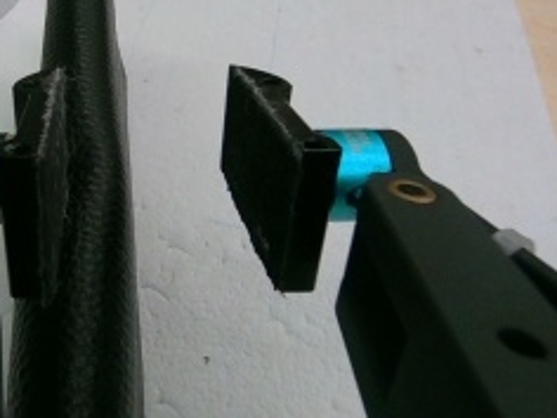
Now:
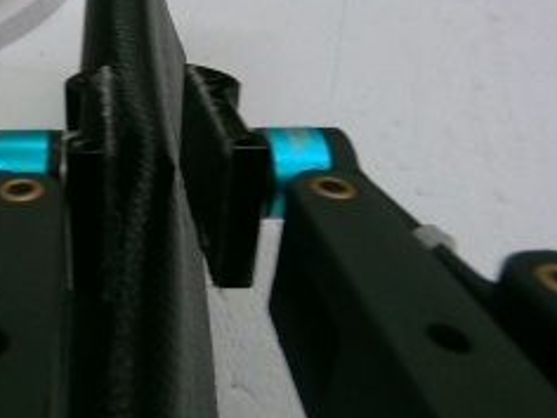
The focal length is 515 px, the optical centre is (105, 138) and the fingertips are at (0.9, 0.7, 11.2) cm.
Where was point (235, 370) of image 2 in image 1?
[163, 386]
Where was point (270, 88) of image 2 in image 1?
[204, 114]
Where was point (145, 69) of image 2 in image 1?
[102, 76]
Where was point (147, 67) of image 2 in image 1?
[105, 74]
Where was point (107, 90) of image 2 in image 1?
[53, 93]
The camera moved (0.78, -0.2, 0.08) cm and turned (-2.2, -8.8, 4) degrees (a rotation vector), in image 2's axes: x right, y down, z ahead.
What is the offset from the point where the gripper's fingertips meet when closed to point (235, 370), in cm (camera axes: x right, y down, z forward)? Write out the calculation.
Match in image 1: (163, 386)
Lens distortion: small
With the camera's turn undone = (163, 386) rotated by (2.2, 8.8, -4) degrees = (260, 362)
Disparity in x = 260 - 235 = 25 px
Pixels from centre = 260 - 105 = 155 px
Depth = (focal length * move right - pixels from centre * move ahead) / disparity = (515 * 0.78 - 155 * 0.08) / 25 = (401.7 - 12.4) / 25 = 389.3 / 25 = 15.6 cm
Right of the camera = (x - centre x) * depth / focal length = (235 - 105) * 15.6 / 515 = 3.9 cm
Down from the camera = (y - centre y) * depth / focal length = (370 - 138) * 15.6 / 515 = 7.0 cm
Offset = (right, down, depth) - fingertips = (3.9, 7.0, 15.6) - (0.9, 0.7, 11.2) = (3.0, 6.3, 4.4) cm
Would closing now pinch that exact spot? no
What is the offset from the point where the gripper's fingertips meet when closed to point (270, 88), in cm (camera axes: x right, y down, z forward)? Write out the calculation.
Match in image 1: (204, 114)
Lens distortion: small
With the camera's turn undone = (204, 114) rotated by (2.2, 8.8, -4) degrees = (287, 83)
Disparity in x = 287 - 270 = 17 px
Pixels from centre = 287 - 105 = 182 px
Depth = (focal length * move right - pixels from centre * move ahead) / disparity = (515 * 0.78 - 182 * 0.08) / 17 = (401.7 - 14.56) / 17 = 387.14 / 17 = 22.8 cm
Right of the camera = (x - centre x) * depth / focal length = (270 - 105) * 22.8 / 515 = 7.3 cm
Down from the camera = (y - centre y) * depth / focal length = (88 - 138) * 22.8 / 515 = -2.2 cm
Offset = (right, down, depth) - fingertips = (7.3, -2.2, 22.8) - (0.9, 0.7, 11.2) = (6.4, -2.9, 11.6) cm
Would closing now pinch that exact spot? no
